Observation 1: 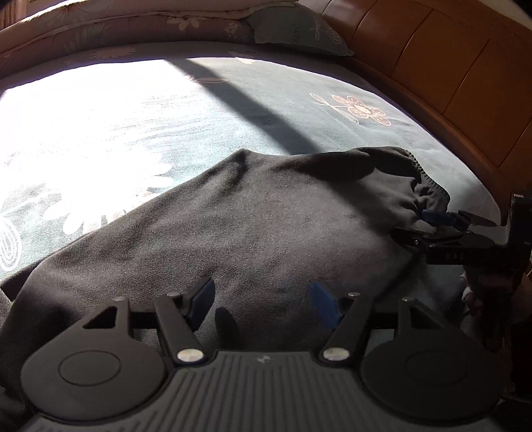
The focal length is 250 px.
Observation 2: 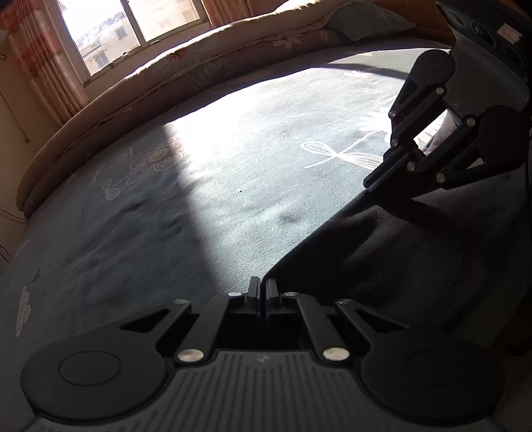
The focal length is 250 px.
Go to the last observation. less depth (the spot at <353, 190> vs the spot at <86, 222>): The spot at <353, 190>.
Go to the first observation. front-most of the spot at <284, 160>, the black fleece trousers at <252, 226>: The black fleece trousers at <252, 226>.
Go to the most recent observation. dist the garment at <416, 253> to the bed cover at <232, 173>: 256 millimeters.
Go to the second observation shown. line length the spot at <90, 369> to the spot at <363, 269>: 173 millimeters.
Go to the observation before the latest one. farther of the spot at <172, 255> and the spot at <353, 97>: The spot at <353, 97>.
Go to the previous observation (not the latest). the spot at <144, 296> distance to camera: 158 millimeters.
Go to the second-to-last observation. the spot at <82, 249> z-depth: 161 millimeters.
